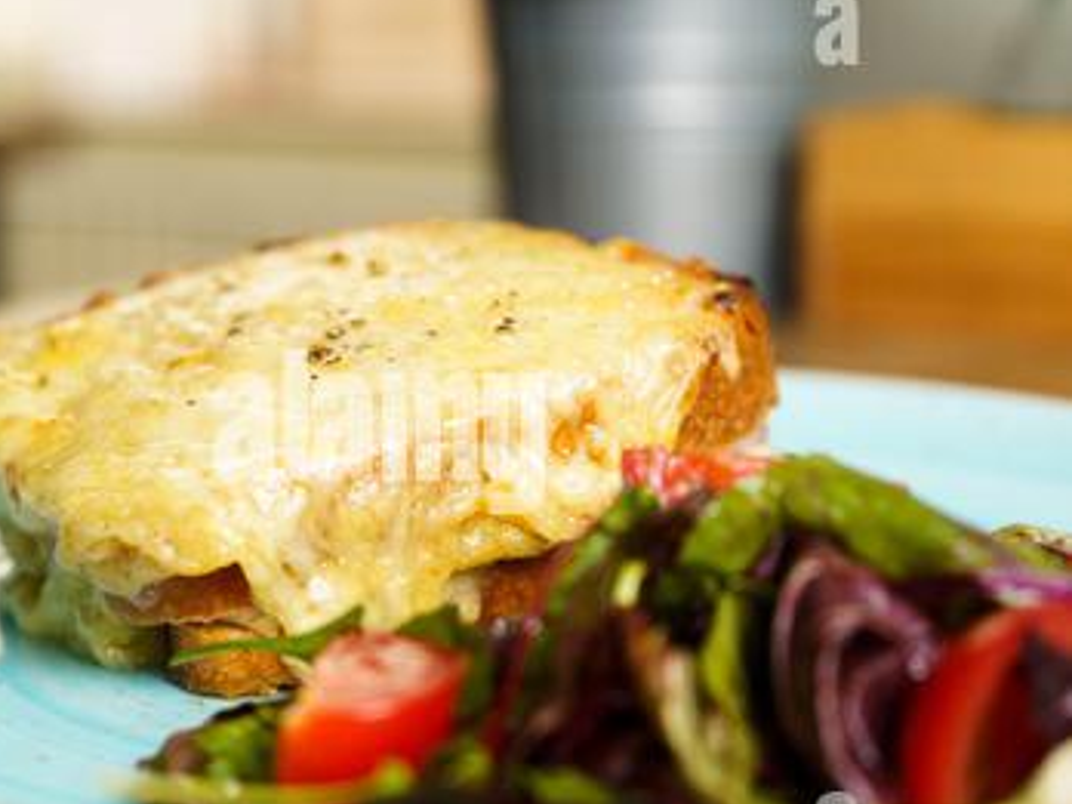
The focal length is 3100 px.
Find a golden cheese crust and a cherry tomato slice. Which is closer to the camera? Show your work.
Golden cheese crust: at (349, 414), depth ≈ 46.7 cm
Cherry tomato slice: at (371, 710), depth ≈ 38.6 cm
Depths: 38.6 < 46.7
Closer: cherry tomato slice
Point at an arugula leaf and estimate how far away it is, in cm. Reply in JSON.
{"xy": [839, 519], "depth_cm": 39.8}
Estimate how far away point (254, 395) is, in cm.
47.2
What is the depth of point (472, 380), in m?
0.468
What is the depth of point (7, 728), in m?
0.436
